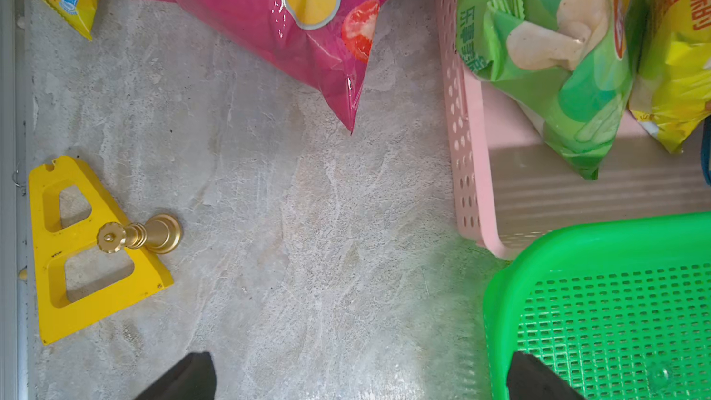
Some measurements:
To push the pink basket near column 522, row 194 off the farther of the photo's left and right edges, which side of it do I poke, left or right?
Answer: right
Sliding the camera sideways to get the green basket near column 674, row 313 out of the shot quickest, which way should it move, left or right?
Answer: left
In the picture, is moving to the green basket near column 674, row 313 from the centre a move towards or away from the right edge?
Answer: towards
